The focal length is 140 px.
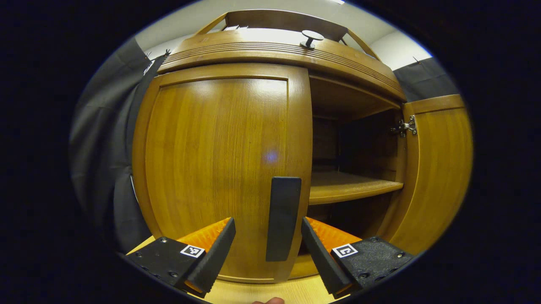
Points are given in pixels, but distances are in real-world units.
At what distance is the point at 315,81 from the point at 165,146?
0.258 meters

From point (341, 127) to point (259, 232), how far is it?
52.1 centimetres

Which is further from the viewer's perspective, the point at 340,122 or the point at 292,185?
the point at 340,122

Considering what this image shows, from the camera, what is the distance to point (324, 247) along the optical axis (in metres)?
0.074

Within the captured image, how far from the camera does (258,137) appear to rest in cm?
16.1

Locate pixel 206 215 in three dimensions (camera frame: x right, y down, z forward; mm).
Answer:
(-88, 97, 155)

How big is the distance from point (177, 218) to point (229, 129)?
17.3cm

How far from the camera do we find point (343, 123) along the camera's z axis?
18.70 inches

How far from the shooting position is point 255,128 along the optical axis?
16.1cm

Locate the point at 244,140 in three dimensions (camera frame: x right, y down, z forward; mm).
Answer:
(-31, -18, 160)

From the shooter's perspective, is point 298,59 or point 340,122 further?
point 340,122

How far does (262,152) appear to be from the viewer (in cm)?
16.2

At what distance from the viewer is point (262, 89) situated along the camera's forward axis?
160 mm

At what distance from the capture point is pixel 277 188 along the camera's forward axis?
0.451 ft

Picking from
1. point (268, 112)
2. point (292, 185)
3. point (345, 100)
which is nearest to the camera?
point (292, 185)

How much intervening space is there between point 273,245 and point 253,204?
0.239ft

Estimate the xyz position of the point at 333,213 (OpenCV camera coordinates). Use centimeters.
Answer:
(29.0, 30.7, 50.9)

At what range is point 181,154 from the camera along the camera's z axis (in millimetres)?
152

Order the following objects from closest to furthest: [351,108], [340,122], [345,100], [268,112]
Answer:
[268,112]
[345,100]
[351,108]
[340,122]

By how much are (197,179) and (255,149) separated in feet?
0.289

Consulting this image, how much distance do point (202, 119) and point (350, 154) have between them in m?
0.484

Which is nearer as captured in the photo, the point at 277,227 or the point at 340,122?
the point at 277,227

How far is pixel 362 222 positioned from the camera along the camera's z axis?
0.309 metres
